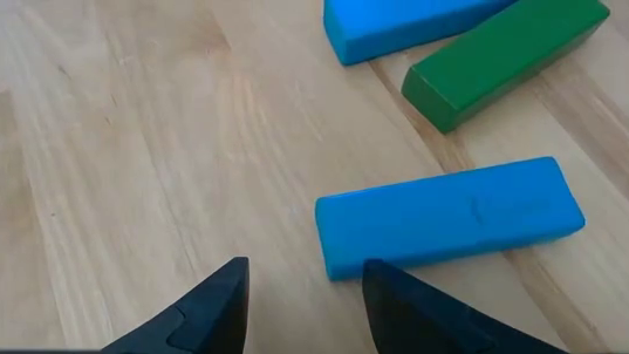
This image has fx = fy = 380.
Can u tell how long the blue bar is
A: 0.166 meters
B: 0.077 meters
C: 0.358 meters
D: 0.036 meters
B
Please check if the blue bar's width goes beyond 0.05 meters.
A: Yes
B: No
B
